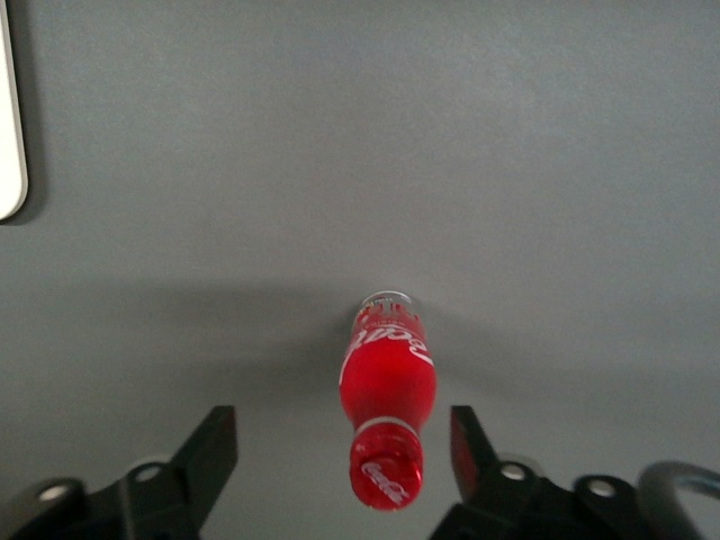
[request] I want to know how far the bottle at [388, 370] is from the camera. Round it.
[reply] 8in
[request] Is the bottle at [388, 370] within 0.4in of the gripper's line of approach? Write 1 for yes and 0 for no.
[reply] 0
